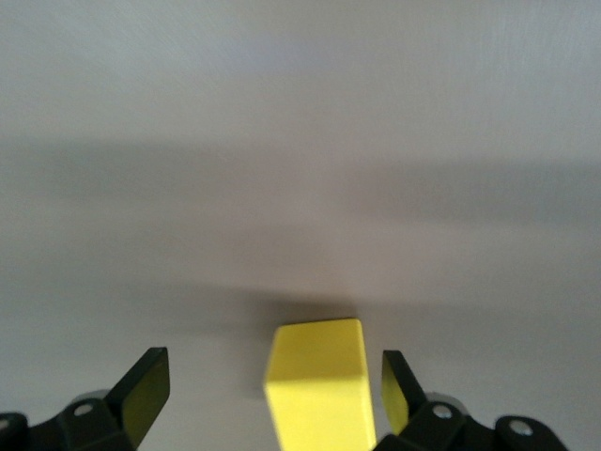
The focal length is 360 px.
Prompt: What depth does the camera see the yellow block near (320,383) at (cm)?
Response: 17.1 cm

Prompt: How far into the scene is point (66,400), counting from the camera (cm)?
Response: 25.7 cm

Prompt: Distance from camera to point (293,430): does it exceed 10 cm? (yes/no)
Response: Yes

